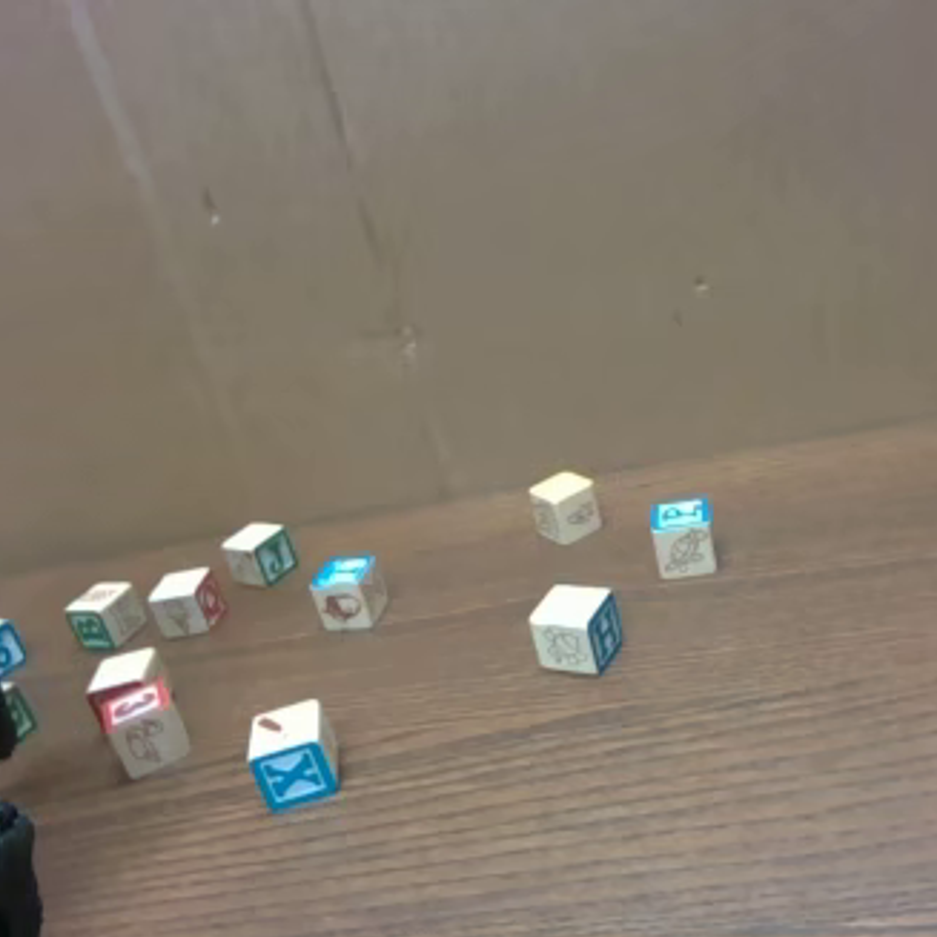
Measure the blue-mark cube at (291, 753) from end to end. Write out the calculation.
Real size ~ 4.0 cm
Edge pixels: (278, 712), (308, 802)
Size in pixels = sqrt((308 - 278)**2 + (802 - 712)**2) = 95 px
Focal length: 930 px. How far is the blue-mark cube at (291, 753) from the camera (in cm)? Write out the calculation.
Depth = focal length * real size / size in pixels = 930 * 4.0 / 95 = 39.2 cm
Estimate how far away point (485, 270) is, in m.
0.586
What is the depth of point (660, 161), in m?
0.544
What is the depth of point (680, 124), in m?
0.534
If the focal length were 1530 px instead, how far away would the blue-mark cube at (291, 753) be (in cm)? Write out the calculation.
Depth = focal length * real size / size in pixels = 1530 * 4.0 / 95 = 64.4 cm
